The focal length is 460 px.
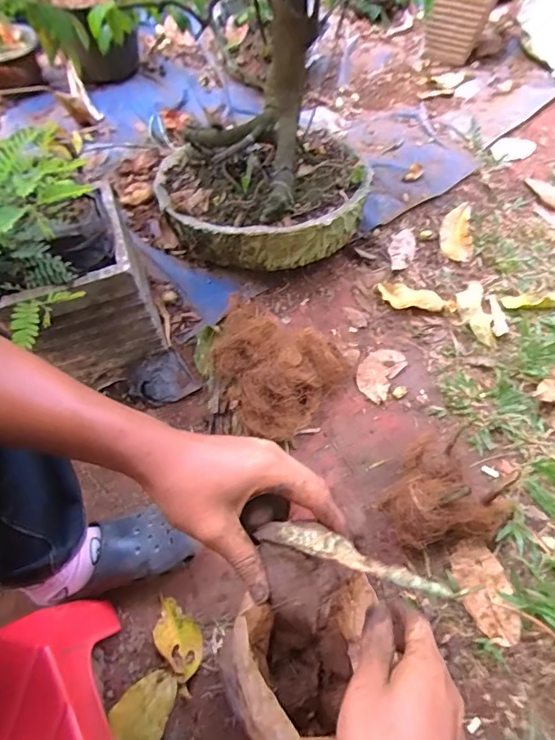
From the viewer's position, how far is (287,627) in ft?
1.994

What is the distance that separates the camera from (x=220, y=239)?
858 millimetres

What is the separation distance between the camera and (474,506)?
677mm

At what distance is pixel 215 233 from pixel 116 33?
486 mm

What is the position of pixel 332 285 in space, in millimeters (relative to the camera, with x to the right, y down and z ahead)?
(116, -177, 968)

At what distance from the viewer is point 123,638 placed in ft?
2.238

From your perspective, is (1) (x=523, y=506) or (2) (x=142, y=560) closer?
(2) (x=142, y=560)

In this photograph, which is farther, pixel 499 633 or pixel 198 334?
pixel 198 334

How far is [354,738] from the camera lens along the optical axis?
0.273 metres

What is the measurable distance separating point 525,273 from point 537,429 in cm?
37.2

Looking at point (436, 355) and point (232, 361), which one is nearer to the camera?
point (232, 361)

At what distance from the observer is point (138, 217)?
1.059 m

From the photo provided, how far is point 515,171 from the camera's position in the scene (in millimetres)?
1164

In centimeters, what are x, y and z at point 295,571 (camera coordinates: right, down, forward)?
(1.3, 14.0, 32.1)

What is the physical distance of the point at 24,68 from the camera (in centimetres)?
121.7

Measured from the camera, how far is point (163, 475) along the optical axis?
32.9 cm

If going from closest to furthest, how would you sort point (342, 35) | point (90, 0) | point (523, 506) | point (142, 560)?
point (142, 560) < point (523, 506) < point (90, 0) < point (342, 35)

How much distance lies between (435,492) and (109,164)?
106.4 cm

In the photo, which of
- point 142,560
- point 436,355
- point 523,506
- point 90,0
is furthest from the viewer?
point 90,0

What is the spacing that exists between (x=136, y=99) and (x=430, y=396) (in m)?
1.167

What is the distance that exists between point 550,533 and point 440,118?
1.089 meters

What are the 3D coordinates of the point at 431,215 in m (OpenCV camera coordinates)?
(0.359, -0.359, 1.077)

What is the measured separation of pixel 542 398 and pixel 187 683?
723mm
